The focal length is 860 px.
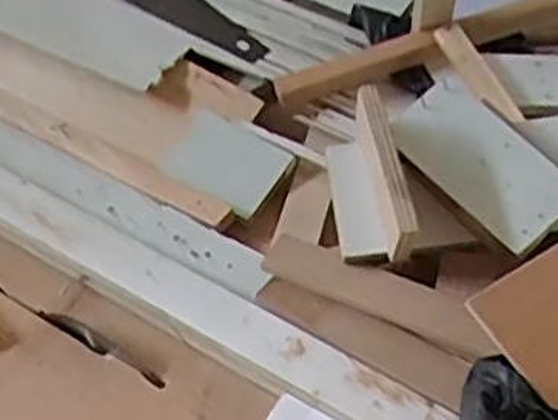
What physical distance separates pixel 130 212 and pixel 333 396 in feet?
1.022

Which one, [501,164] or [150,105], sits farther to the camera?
[150,105]

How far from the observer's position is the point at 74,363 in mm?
821

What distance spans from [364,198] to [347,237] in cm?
4.1

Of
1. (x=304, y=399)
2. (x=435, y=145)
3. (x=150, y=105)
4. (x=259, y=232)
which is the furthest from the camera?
(x=150, y=105)

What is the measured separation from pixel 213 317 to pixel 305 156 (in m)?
0.232

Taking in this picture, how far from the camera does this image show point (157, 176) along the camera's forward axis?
95.1 centimetres

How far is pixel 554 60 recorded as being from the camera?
3.315 feet

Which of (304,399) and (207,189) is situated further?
(207,189)

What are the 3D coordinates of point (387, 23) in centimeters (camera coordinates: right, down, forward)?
(13.3, -22.5, 106.8)

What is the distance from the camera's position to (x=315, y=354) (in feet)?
2.537

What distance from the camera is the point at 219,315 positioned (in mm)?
807

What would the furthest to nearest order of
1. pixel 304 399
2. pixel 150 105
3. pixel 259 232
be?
pixel 150 105, pixel 259 232, pixel 304 399

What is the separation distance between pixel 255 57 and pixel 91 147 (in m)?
0.225

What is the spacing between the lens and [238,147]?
38.11 inches

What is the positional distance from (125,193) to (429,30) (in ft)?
1.312

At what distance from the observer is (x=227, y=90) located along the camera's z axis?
1.027 metres

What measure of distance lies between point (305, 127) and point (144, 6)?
0.248 m

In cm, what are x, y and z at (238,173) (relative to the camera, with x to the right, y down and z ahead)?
(-4.4, -3.9, 94.4)

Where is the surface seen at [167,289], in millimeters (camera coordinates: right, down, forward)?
(-107, 77, 830)

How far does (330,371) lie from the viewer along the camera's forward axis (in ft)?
2.491

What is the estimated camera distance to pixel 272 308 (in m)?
0.818

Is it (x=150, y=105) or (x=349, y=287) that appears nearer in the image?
(x=349, y=287)
